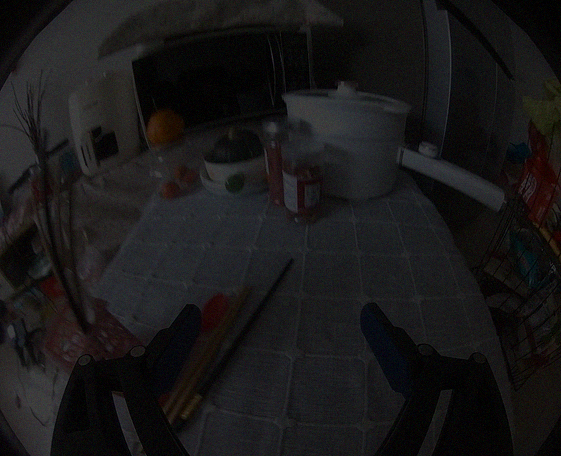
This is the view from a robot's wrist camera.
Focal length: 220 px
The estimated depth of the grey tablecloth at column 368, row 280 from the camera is 0.246 m.
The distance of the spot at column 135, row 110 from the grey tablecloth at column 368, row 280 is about 0.701 m.
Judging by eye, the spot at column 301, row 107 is 0.276 m from the camera.
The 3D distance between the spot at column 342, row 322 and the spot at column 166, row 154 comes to 0.432 m.
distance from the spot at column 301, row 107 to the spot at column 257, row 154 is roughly 0.129 m
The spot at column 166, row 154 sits 0.369 m from the camera.
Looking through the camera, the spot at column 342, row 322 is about 0.212 m away.
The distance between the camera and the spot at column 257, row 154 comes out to 0.374 m.
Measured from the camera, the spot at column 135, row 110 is 0.417 m away.
